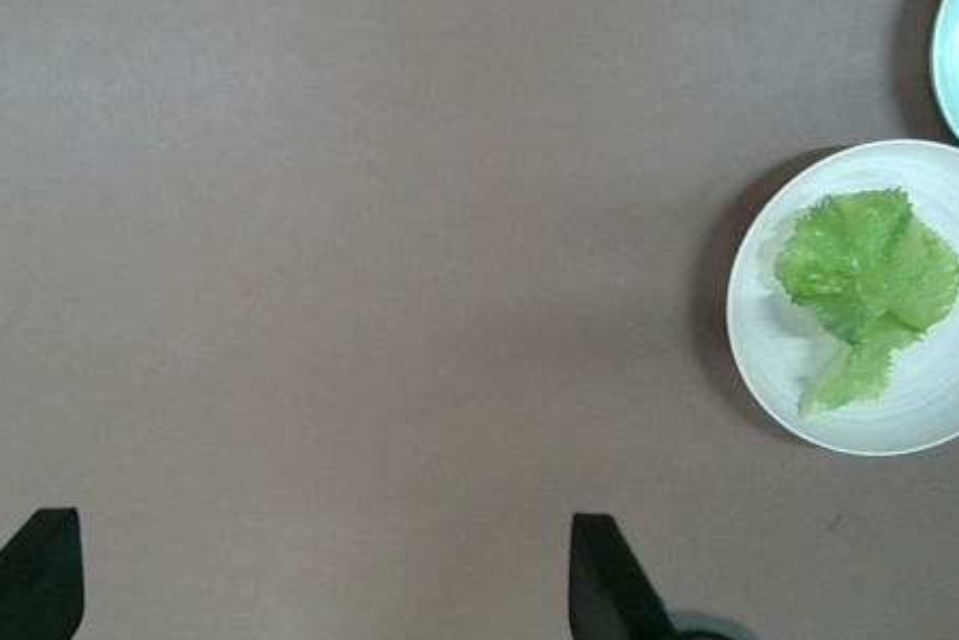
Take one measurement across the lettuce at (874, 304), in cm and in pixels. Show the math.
Real size ~ 13.9 cm
Edges: (855, 193), (888, 381)
Apparent size = sqrt((888 - 855)**2 + (381 - 193)**2) = 191 px
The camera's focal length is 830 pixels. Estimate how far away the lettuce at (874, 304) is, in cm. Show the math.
Depth = focal length * real size / apparent size = 830 * 13.9 / 191 = 60.4 cm
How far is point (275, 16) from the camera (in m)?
0.59
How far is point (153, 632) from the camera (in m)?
0.66
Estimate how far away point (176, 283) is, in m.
0.62
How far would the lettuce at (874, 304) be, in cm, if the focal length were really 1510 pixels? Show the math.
Depth = focal length * real size / apparent size = 1510 * 13.9 / 191 = 109.9 cm
